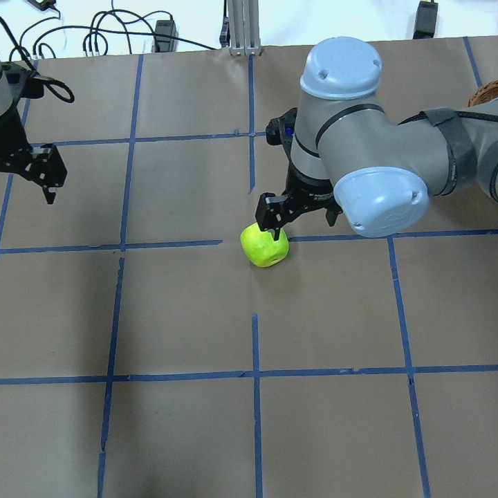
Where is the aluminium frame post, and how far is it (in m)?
(244, 40), 1.035 m
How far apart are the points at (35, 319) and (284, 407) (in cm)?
45.3
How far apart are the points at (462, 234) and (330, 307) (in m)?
0.276
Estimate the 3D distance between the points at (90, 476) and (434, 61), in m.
1.031
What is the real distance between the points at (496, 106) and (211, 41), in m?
0.893
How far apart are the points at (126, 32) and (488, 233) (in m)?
0.951
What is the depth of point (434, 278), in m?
0.836
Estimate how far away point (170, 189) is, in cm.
94.2
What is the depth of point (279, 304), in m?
0.832
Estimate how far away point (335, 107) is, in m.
0.469
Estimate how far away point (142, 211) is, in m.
0.922
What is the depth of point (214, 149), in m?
0.976
